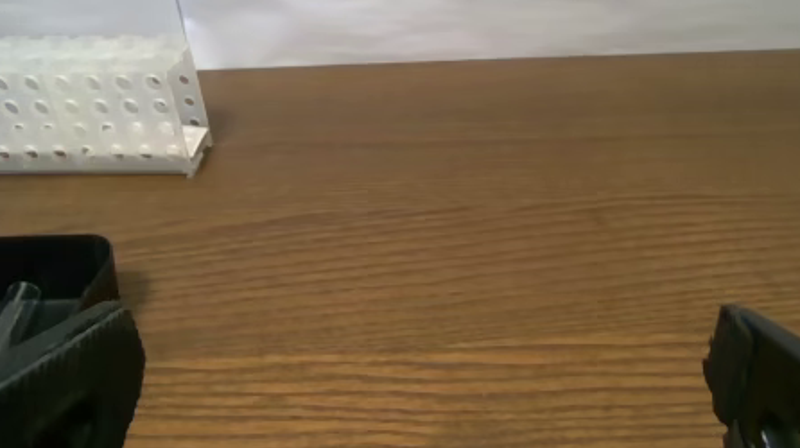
[INFO] the white rack at (60, 106) left/right of gripper: Left
[INFO] the white rack at (60, 106) z distance from camera: 43 centimetres
